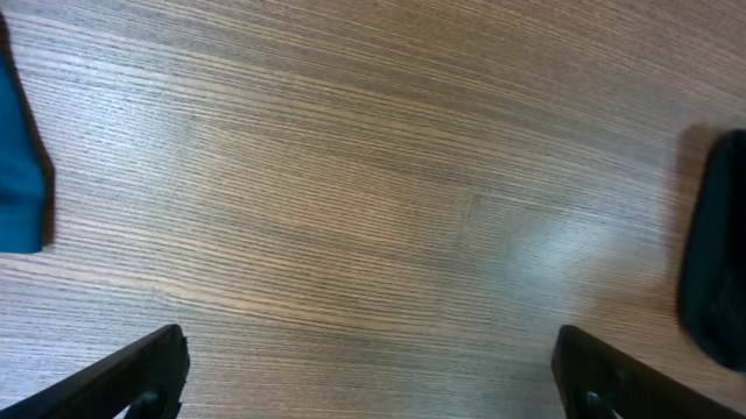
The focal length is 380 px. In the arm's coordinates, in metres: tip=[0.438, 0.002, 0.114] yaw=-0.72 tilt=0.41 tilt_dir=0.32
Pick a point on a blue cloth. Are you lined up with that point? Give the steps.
Blue cloth: at (18, 175)
Going straight down, the gripper lands at: (324, 246)
Offset right in the image ~ -0.143 m
Offset up in the image ~ 0.040 m
Image right, in the arm's axes = (cos(yaw), sin(yaw)) = (cos(-0.72), sin(-0.72)) = (0.752, -0.659)
Image up, in the arm's axes = (-sin(yaw), cos(yaw)) = (0.659, 0.752)
Move = offset right * image right + offset up * image up = -0.143 * (0.752, -0.659) + 0.040 * (0.659, 0.752) = (-0.081, 0.124) m
Goal = tip + move = (0.438, 0.002) + (-0.081, 0.124) = (0.357, 0.126) m
Distance to move = sqrt((-0.081)**2 + 0.124**2) = 0.148 m
Lined up (within 0.02 m)? 0.148 >= 0.02, so no
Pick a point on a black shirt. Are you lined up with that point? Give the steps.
Black shirt: at (713, 256)
Going straight down, the gripper lands at: (324, 246)
Offset right in the image ~ 0.285 m
Offset up in the image ~ -0.017 m
Image right, in the arm's axes = (cos(yaw), sin(yaw)) = (cos(-0.72), sin(-0.72)) = (0.752, -0.659)
Image up, in the arm's axes = (-sin(yaw), cos(yaw)) = (0.659, 0.752)
Move = offset right * image right + offset up * image up = 0.285 * (0.752, -0.659) + (-0.017) * (0.659, 0.752) = (0.203, -0.201) m
Goal = tip + move = (0.438, 0.002) + (0.203, -0.201) = (0.641, -0.199) m
Distance to move = sqrt(0.203**2 + (-0.201)**2) = 0.286 m
Lined up (within 0.02 m)? 0.286 >= 0.02, so no
